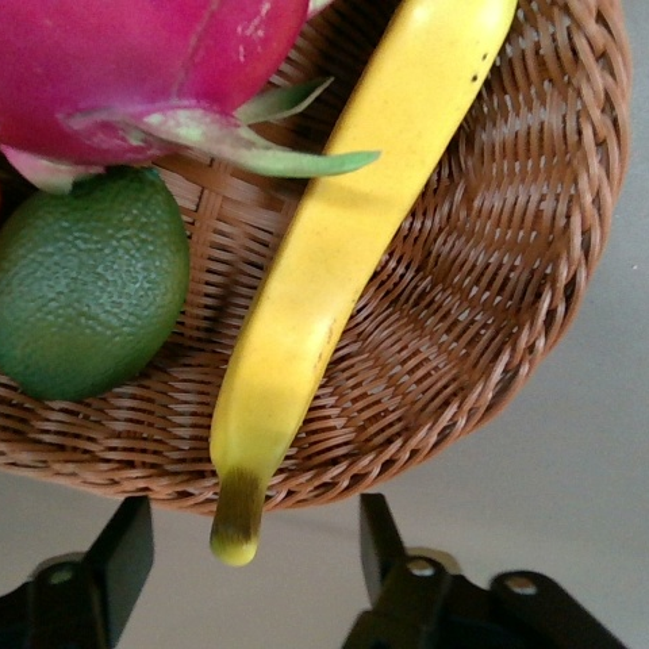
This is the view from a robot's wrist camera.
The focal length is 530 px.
(1) wrist camera: gripper needs up or down to point at the banana at <431, 60>?
Solution: up
(2) Lateral shift needed to align the end effector with the banana at <431, 60>?
Solution: 5.0 cm right
(3) Estimate depth: the banana at <431, 60>.
Solution: 14.4 cm
